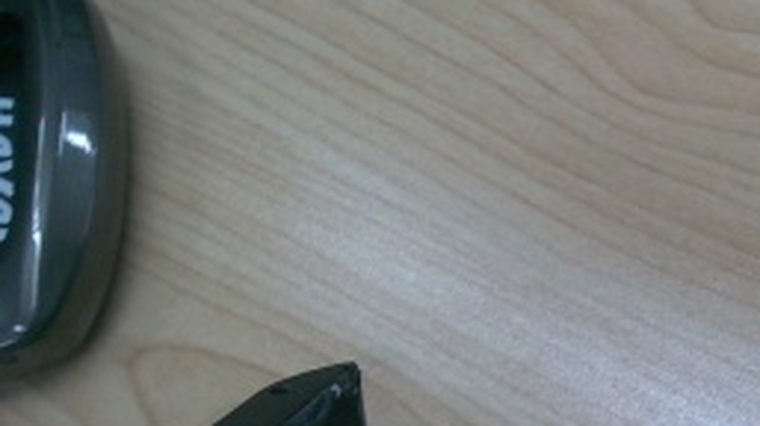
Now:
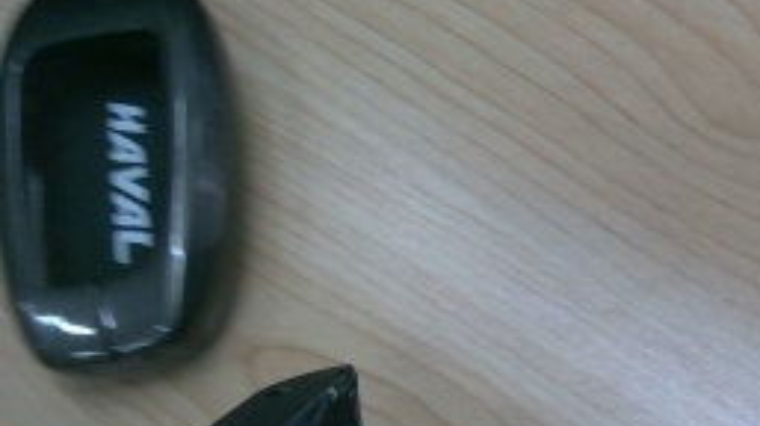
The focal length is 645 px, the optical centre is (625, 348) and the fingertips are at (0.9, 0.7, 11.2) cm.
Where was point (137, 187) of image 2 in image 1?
[3, 182]
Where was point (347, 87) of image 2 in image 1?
[247, 73]
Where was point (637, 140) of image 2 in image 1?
[557, 110]
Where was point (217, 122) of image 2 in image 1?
[93, 109]
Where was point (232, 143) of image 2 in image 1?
[115, 133]
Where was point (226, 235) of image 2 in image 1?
[103, 228]
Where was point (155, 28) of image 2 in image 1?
[21, 11]
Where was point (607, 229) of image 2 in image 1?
[526, 202]
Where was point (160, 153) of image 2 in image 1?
[26, 143]
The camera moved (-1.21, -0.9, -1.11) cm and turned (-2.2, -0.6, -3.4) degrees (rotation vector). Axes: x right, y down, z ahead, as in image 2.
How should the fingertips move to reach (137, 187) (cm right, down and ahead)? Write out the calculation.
Match in image 1: (3, 182)
Lens distortion: small
With the camera's turn undone = (3, 182) rotated by (2.2, 0.6, 3.4) degrees = (20, 120)
Shift in x = 20 − 137 = -117 px
Pixels from centre = 20 − 625 = -605 px
Depth = (focal length × move right − pixels from centre × move ahead) ÷ shift = (645 × (-1.21) − (-605) × (-1.11)) ÷ (-117) = (-780.45 − 671.55) ÷ (-117) = -1452 ÷ (-117) = 12.4 cm
Right of the camera = (x − centre x) × depth ÷ focal length = (137 − 625) × 12.4 ÷ 645 = -9.4 cm
Down from the camera = (y − centre y) × depth ÷ focal length = (187 − 348) × 12.4 ÷ 645 = -3.1 cm
From the fingertips = (right, down, depth) − fingertips = (-9.4, -3.1, 12.4) − (0.9, 0.7, 11.2) = (-10.3, -3.8, 1.2) cm
Would the fingertips close on that exact spot? no
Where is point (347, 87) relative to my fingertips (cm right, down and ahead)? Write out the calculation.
Match in image 1: (247, 73)
Lens distortion: small
With the camera's turn undone = (247, 73) rotated by (2.2, 0.6, 3.4) degrees = (267, 23)
Shift in x = 267 − 347 = -80 px
Pixels from centre = 267 − 625 = -358 px
Depth = (focal length × move right − pixels from centre × move ahead) ÷ shift = (645 × (-1.21) − (-358) × (-1.11)) ÷ (-80) = (-780.45 − 397.38) ÷ (-80) = -1177.83 ÷ (-80) = 14.7 cm
Right of the camera = (x − centre x) × depth ÷ focal length = (347 − 625) × 14.7 ÷ 645 = -6.3 cm
Down from the camera = (y − centre y) × depth ÷ focal length = (87 − 348) × 14.7 ÷ 645 = -5.9 cm
From the fingertips = (right, down, depth) − fingertips = (-6.3, -5.9, 14.7) − (0.9, 0.7, 11.2) = (-7.2, -6.6, 3.5) cm
Would the fingertips close on that exact spot? no
